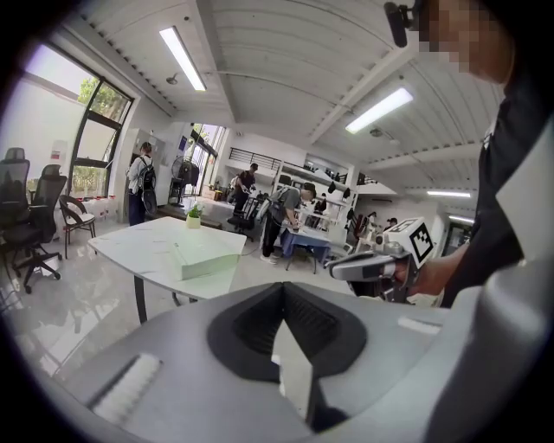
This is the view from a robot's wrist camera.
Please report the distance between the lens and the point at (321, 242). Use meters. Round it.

About 2.08 m.

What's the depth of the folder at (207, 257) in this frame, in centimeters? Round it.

Looks like 45 cm.

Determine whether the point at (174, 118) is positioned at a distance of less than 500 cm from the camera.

yes

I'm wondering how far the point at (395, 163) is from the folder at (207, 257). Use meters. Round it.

approx 3.86 m

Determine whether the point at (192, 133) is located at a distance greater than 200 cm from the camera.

yes

